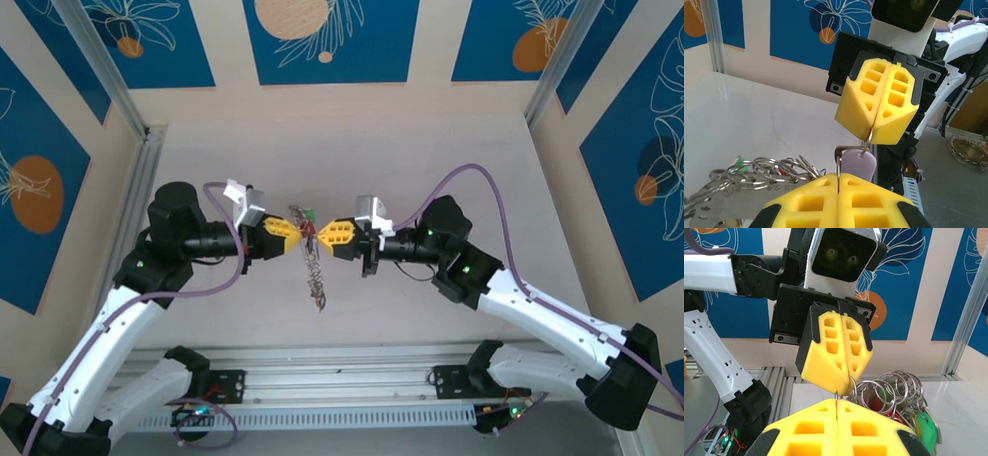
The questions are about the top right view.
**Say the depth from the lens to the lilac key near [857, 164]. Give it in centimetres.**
10.7 cm from the camera.

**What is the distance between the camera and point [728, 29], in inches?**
29.7 in, roughly.

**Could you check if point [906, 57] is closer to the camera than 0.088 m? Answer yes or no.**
no

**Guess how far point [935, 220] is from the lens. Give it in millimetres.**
I'd say 460 mm.

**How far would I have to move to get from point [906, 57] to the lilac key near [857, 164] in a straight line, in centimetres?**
Roughly 9.6 cm.

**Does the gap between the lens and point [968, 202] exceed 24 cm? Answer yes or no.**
yes

